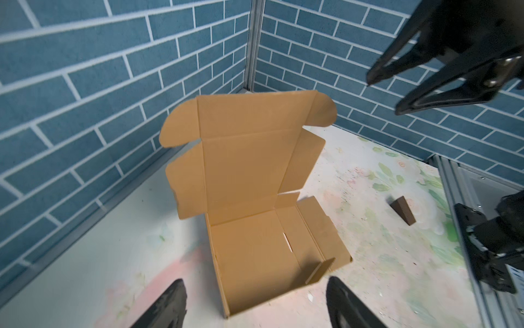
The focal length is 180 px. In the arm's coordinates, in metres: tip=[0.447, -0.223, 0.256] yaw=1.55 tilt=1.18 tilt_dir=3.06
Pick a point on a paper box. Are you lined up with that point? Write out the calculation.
Paper box: pixel (275, 242)
Going straight down, the gripper lands at: (233, 321)
Error right in the picture: about 0.073 m
Error up in the picture: about 0.120 m
Picture right, in the arm's axes = (cos(yaw), sin(yaw)) = (cos(1.55), sin(1.55)) = (0.021, 1.000)
Picture up, in the arm's axes = (-sin(yaw), cos(yaw)) = (-1.000, 0.021)
Move = error right * picture right + error up * picture up = 0.073 * (0.021, 1.000) + 0.120 * (-1.000, 0.021) = (-0.118, 0.076) m
New position = tip + move = (0.447, -0.223) + (-0.118, 0.076) = (0.329, -0.147) m
Length of the move = sqrt((-0.118)^2 + 0.076^2) = 0.140 m
Lined up (within 0.02 m)? 0.140 >= 0.02, so no
